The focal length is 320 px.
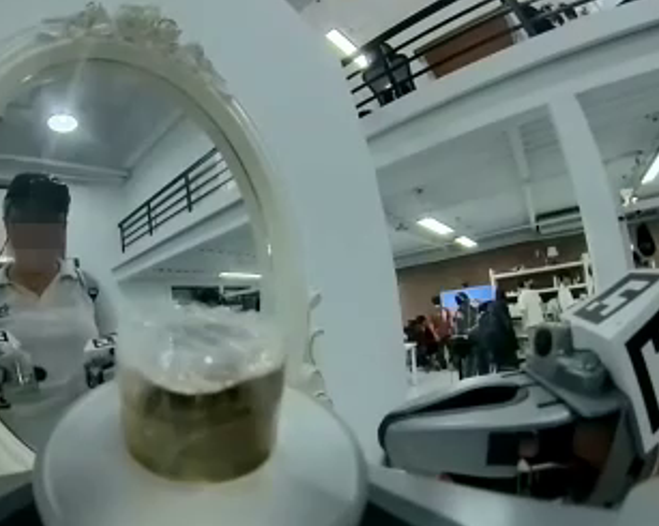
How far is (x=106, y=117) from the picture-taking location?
0.30 metres

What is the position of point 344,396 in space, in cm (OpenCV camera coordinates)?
(3.7, 23.6, 57.9)

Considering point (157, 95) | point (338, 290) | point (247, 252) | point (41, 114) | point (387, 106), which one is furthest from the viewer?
point (387, 106)

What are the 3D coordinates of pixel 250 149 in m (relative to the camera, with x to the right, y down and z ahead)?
(-0.109, -0.173, 0.475)

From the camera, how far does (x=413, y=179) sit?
315.1 centimetres

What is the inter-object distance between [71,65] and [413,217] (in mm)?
4403

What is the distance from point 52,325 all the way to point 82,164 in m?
0.18

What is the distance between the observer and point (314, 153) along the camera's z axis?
672 mm

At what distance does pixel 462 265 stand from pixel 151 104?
5.99 m

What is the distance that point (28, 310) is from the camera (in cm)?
19.5

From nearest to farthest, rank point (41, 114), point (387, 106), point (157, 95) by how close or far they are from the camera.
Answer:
point (41, 114) → point (157, 95) → point (387, 106)

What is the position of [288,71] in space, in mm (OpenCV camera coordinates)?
(-62, -418, 685)

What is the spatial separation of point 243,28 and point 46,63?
0.46m

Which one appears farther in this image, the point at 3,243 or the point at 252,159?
the point at 252,159

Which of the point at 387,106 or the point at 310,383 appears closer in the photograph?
the point at 310,383

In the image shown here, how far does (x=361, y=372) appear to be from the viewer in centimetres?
65.3

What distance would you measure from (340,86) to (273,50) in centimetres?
32.1

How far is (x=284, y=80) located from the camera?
65.3 cm

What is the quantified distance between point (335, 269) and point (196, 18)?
0.51 m

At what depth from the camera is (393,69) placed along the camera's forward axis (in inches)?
108.54

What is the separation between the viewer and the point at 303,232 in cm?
56.1

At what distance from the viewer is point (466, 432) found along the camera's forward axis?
0.540ft

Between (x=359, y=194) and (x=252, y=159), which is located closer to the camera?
(x=252, y=159)
